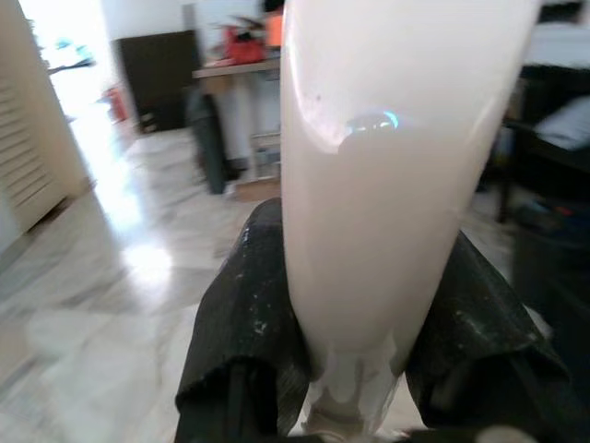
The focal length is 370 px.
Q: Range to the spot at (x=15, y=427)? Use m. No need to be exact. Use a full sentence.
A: The camera sees the spot at (x=15, y=427) at a depth of 0.95 meters.
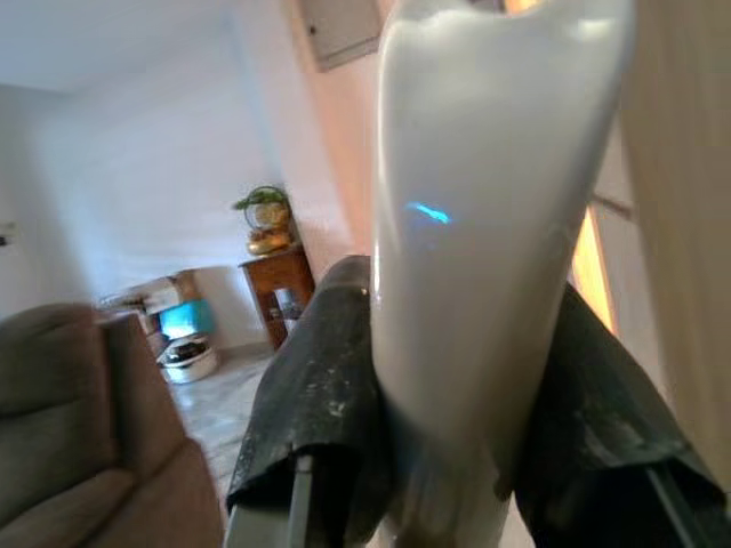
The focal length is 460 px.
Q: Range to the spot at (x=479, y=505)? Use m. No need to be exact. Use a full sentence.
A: The camera sees the spot at (x=479, y=505) at a depth of 0.07 meters.
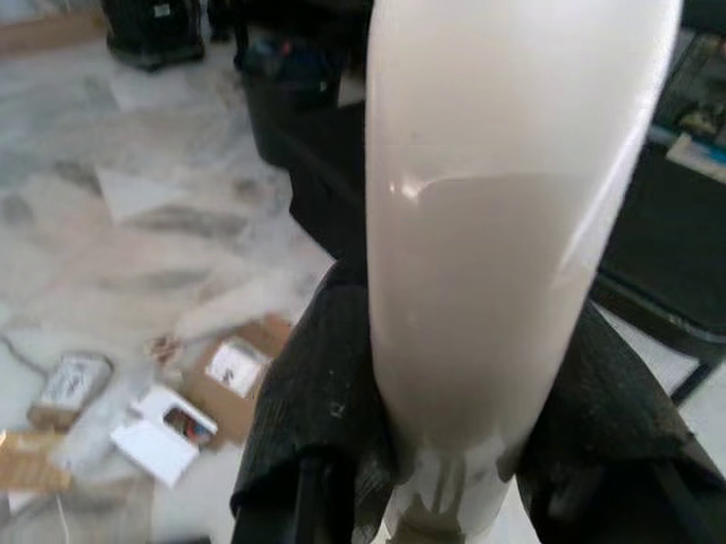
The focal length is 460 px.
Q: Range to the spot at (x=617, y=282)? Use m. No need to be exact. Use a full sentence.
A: The camera sees the spot at (x=617, y=282) at a depth of 0.54 meters.
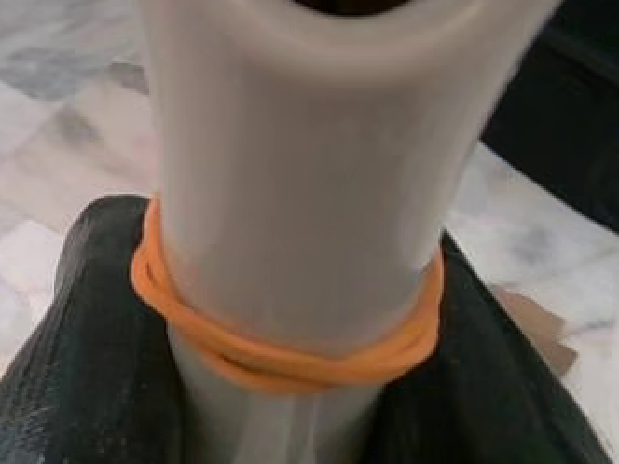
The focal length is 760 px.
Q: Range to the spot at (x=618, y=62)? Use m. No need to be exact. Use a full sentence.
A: The camera sees the spot at (x=618, y=62) at a depth of 0.96 meters.
